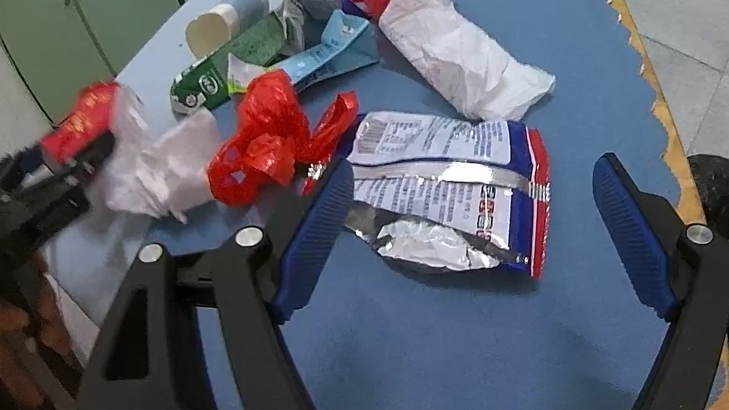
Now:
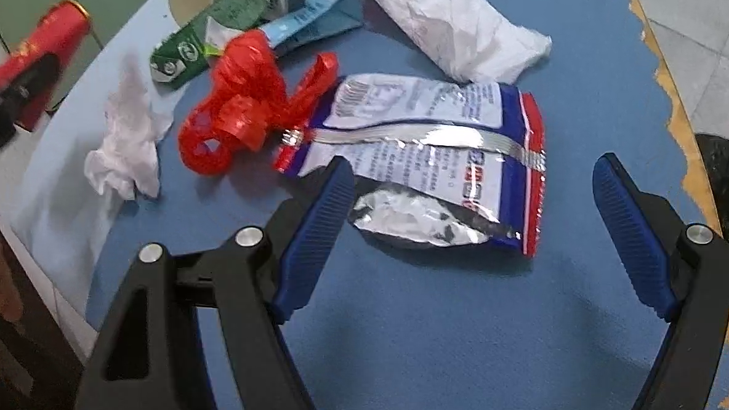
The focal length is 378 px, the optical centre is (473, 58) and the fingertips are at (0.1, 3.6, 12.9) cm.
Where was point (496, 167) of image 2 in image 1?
[505, 200]
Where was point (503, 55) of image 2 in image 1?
[510, 94]
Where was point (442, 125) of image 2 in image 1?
[457, 163]
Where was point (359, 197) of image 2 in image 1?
[381, 227]
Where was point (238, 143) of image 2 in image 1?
[267, 178]
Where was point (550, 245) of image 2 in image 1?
[554, 269]
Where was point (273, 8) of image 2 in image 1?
[290, 44]
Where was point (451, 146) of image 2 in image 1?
[465, 181]
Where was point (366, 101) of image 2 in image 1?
[385, 138]
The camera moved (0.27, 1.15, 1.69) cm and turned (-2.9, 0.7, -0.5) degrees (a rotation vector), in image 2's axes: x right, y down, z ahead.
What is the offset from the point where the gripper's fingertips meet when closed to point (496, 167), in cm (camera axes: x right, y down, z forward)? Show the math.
In image 1: (505, 200)
Lens distortion: too large to triangulate
Depth by eye ≈ 13.6 cm
Right of the camera = (x − centre x) × depth ÷ focal length = (496 − 473) × 13.6 ÷ 378 = 0.8 cm
Down from the camera = (y − centre y) × depth ÷ focal length = (167 − 58) × 13.6 ÷ 378 = 3.9 cm
Offset = (right, down, depth) − fingertips = (0.8, 3.9, 13.6) − (0.1, 3.6, 12.9) = (0.7, 0.3, 0.7) cm
Between the fingers? maybe
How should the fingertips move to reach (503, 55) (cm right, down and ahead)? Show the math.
In image 1: (510, 94)
Lens distortion: small
Corrected for the turn = (510, 94) rotated by (2.9, -0.7, 0.5) degrees = (505, 75)
Parallax in y = 75 − 55 = 20 px
Pixels from centre = 75 − 58 = 17 px
Depth = (focal length × move down − pixels from centre × move ahead) ÷ parallax = (378 × 1.15 − 17 × 1.69) ÷ 20 = (434.7 − 28.73) ÷ 20 = 405.97 ÷ 20 = 20.3 cm
Right of the camera = (x − centre x) × depth ÷ focal length = (503 − 473) × 20.3 ÷ 378 = 1.6 cm
Down from the camera = (y − centre y) × depth ÷ focal length = (55 − 58) × 20.3 ÷ 378 = -0.2 cm
Offset = (right, down, depth) − fingertips = (1.6, -0.2, 20.3) − (0.1, 3.6, 12.9) = (1.5, -3.8, 7.4) cm
Between the fingers? no
